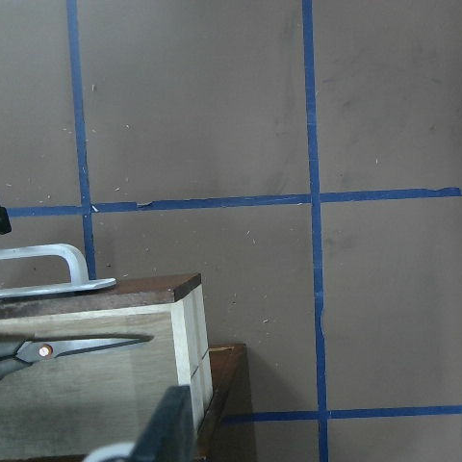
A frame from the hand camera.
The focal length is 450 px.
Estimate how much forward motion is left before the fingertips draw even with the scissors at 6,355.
14.5 centimeters
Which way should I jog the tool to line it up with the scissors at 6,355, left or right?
left
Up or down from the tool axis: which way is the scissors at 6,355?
down
